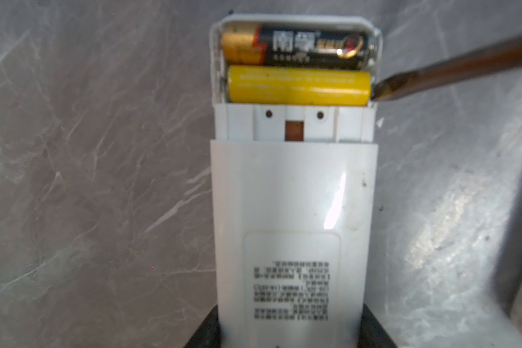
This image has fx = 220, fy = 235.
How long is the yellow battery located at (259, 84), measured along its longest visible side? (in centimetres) 4.3 cm
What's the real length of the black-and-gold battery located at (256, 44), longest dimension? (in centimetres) 4.5 cm
